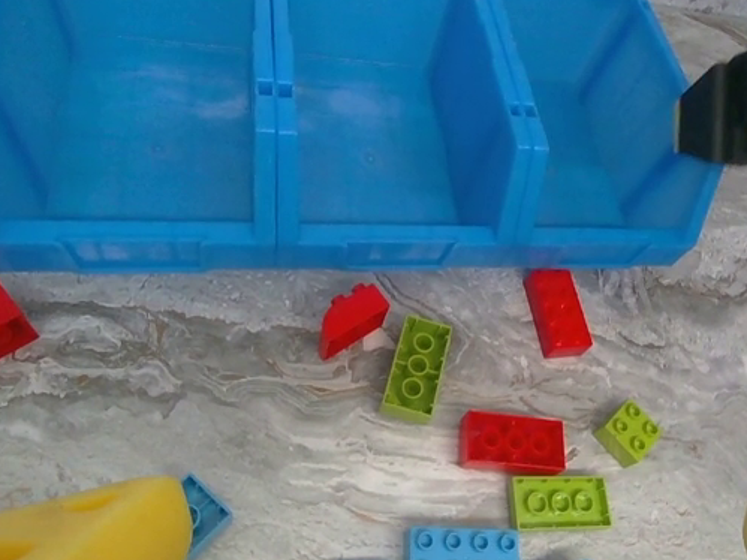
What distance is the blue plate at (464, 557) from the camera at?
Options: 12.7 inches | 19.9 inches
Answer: 12.7 inches
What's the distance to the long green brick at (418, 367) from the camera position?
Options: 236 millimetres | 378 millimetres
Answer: 378 millimetres
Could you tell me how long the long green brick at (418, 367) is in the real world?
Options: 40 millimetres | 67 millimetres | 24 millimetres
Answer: 67 millimetres
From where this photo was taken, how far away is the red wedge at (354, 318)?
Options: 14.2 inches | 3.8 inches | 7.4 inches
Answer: 14.2 inches
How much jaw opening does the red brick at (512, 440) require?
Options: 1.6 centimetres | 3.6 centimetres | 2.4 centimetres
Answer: 3.6 centimetres
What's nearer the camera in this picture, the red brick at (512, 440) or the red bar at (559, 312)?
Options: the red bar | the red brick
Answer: the red brick
